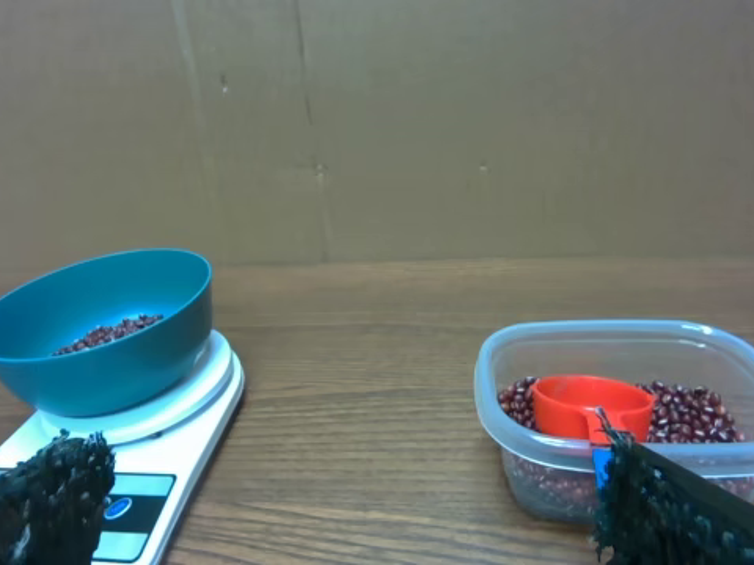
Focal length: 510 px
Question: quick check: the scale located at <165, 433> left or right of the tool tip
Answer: left

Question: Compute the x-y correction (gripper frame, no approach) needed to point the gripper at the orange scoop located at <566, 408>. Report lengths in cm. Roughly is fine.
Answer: 11 to the right; 10 down

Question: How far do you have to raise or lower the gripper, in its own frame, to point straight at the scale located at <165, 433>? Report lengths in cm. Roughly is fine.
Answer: 17 down

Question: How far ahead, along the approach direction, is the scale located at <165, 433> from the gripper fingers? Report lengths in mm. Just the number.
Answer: 200

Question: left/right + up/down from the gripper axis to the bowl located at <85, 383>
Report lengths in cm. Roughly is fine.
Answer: 17 to the left; 12 down

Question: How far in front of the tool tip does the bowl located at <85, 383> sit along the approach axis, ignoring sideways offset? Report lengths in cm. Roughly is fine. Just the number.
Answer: 19

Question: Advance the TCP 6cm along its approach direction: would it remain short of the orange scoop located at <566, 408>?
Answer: Yes.

